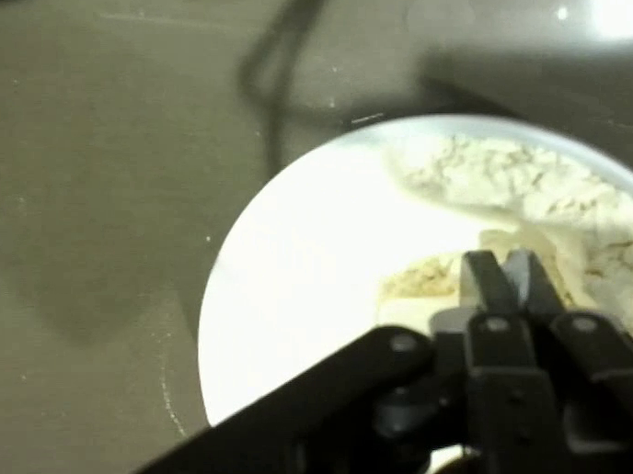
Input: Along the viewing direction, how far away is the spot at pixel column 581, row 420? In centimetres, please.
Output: roughly 11.0 centimetres
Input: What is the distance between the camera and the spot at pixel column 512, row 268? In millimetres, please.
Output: roughly 158 millimetres
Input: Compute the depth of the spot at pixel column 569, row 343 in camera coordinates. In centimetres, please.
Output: roughly 11.9 centimetres
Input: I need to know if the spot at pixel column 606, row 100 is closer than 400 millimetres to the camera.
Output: yes
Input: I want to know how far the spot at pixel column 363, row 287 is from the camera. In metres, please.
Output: roughly 0.207 metres
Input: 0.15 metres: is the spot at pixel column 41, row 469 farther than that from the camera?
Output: yes
